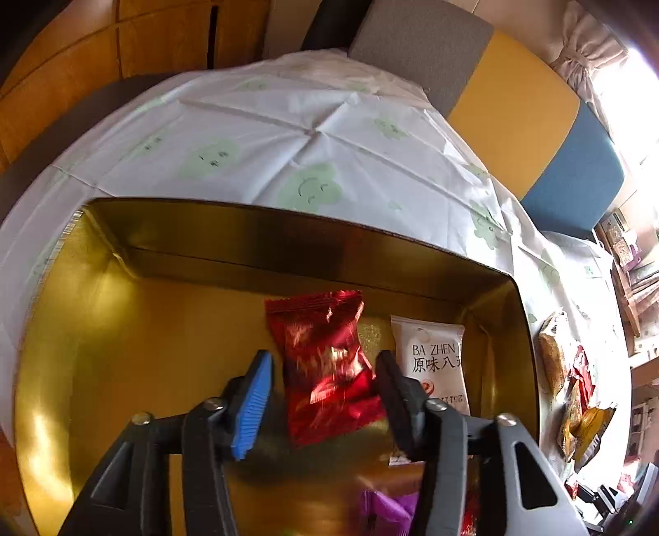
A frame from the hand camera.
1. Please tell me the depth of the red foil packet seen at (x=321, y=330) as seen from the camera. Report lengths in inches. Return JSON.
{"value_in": 4.7}
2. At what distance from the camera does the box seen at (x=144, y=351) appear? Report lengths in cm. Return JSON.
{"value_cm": 11.3}
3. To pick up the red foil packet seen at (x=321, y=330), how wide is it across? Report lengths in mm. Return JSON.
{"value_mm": 39}
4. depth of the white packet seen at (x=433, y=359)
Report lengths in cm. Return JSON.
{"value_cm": 12.7}
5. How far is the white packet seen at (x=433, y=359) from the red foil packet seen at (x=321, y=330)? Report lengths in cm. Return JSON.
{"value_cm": 6.5}
